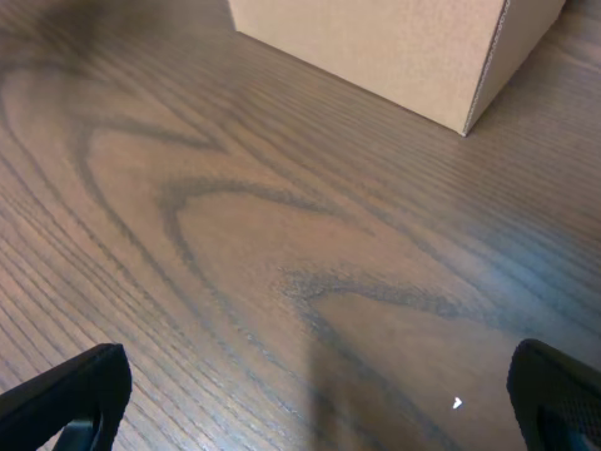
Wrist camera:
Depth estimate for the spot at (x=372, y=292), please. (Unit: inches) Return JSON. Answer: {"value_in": 7.7}
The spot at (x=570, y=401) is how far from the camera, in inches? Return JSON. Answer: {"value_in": 2.8}
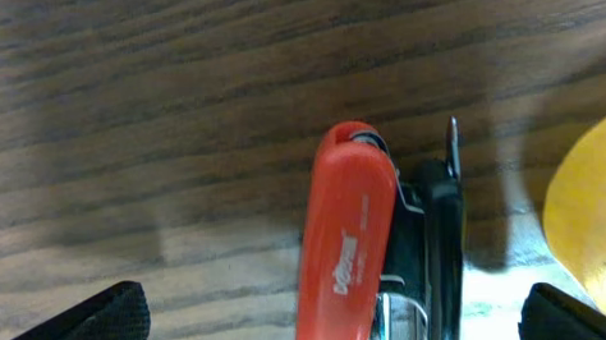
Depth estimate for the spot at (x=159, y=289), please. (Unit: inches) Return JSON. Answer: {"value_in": 4.5}
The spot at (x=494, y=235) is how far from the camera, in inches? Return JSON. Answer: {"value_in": 3.9}
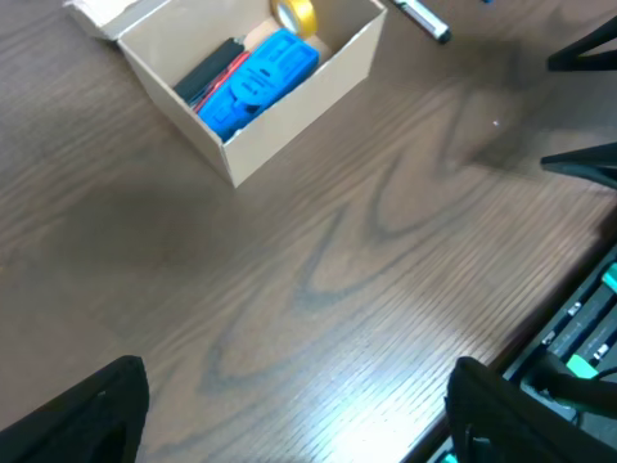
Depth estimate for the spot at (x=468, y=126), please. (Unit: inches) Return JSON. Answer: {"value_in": 17.6}
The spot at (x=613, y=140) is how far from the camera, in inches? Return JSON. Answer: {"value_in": 17.7}
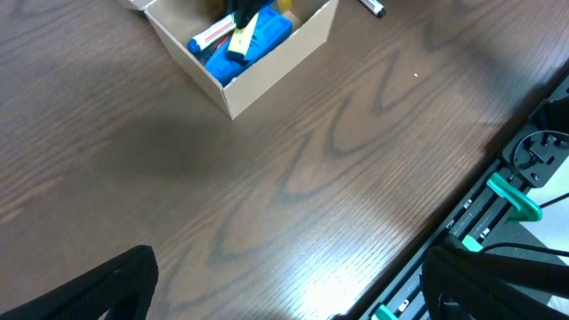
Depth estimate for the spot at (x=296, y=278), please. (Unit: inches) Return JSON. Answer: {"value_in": 14.4}
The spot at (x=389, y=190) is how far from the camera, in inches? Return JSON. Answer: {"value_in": 15.6}
